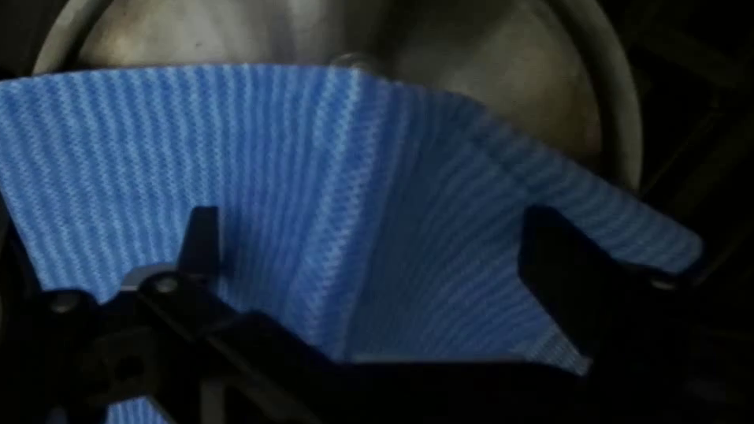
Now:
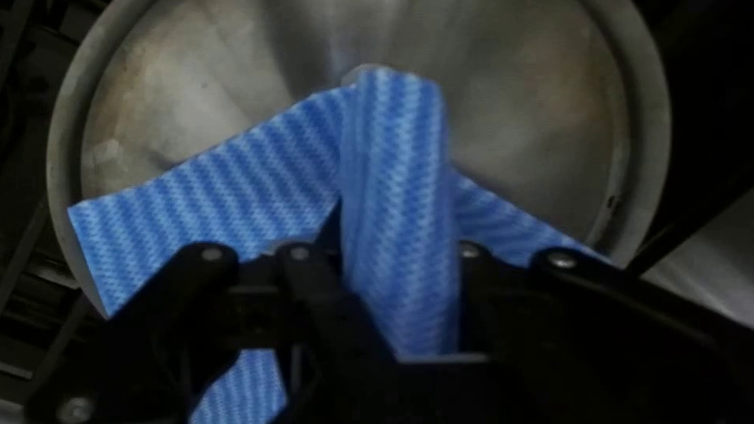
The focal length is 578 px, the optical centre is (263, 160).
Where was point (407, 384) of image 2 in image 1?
on the gripper
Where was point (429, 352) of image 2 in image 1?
on the gripper
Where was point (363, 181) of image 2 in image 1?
moved
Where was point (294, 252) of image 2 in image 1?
on the gripper
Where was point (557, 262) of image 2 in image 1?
on the gripper
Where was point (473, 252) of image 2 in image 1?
on the gripper
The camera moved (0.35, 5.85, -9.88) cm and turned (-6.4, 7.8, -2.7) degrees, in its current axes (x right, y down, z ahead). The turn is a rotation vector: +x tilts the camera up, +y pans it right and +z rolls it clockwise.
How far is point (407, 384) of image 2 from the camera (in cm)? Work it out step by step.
Same point in image 1: it moves with the camera, so can't triangulate
Depth ≈ 7.9 cm
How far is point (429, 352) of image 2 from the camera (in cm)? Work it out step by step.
Same point in image 1: it moves with the camera, so can't triangulate
Depth ≈ 11.6 cm
